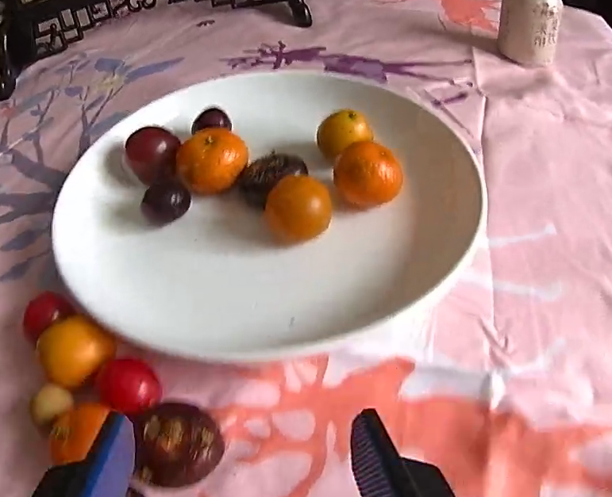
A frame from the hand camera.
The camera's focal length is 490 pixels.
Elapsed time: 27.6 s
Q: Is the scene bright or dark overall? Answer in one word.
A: Bright
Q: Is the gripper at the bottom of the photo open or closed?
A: The gripper is open, with a gap between its two fingers.
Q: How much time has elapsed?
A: 27.6 s
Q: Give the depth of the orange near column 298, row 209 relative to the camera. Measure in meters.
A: 0.256
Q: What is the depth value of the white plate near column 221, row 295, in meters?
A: 0.255
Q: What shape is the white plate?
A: The plate is round, looking oval from this angle.
